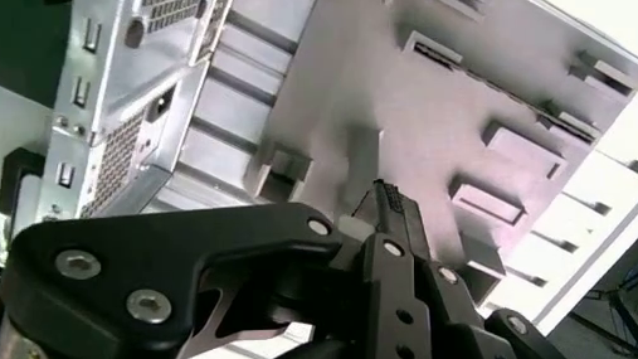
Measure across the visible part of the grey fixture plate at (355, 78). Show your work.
Physical size ≈ 21.5 cm
Edge pixels: (303, 35), (564, 185)
Size in the image = √((564 − 303)² + (185 − 35)²) = 301 px
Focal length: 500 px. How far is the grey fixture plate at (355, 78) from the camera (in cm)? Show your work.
Distance = focal length × physical size ÷ size in the image = 500 × 21.5 ÷ 301 = 35.7 cm
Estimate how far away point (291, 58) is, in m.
0.338
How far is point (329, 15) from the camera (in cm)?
31.8
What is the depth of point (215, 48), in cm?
33.7
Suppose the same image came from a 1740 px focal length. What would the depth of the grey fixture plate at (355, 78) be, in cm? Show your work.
Distance = focal length × physical size ÷ size in the image = 1740 × 21.5 ÷ 301 = 124.3 cm
